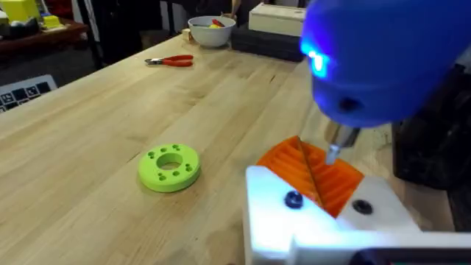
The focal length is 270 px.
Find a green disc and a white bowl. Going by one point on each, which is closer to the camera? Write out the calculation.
Green disc: pixel (164, 177), depth ≈ 37.0 cm
White bowl: pixel (210, 37), depth ≈ 81.6 cm
Comparison: 37.0 < 81.6
Answer: green disc
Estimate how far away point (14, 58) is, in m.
3.046
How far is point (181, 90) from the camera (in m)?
0.623
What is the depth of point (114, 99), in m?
0.576
